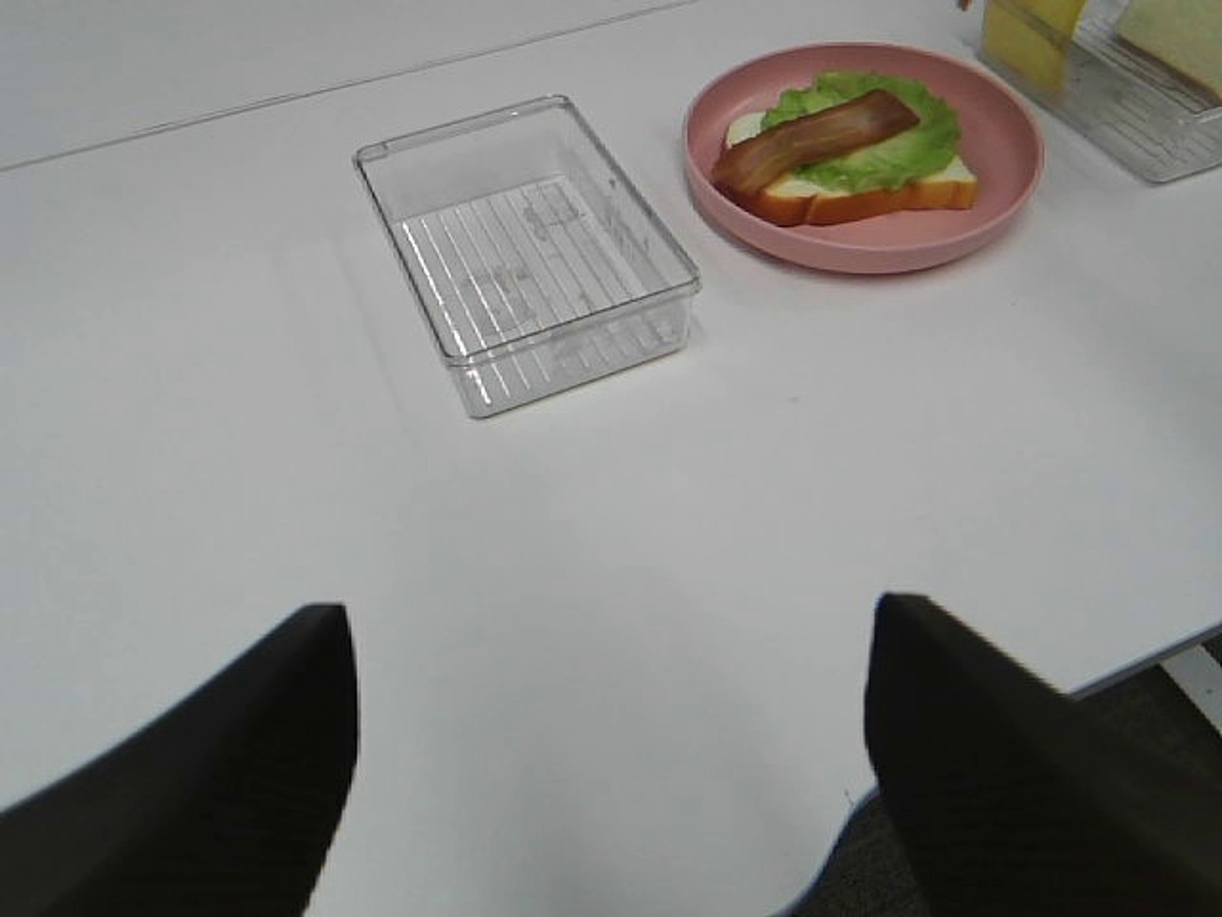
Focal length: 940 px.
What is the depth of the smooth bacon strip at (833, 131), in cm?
57.4
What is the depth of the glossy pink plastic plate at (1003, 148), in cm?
53.5
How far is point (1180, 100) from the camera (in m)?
0.618
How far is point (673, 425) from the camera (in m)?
0.465
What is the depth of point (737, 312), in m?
0.515
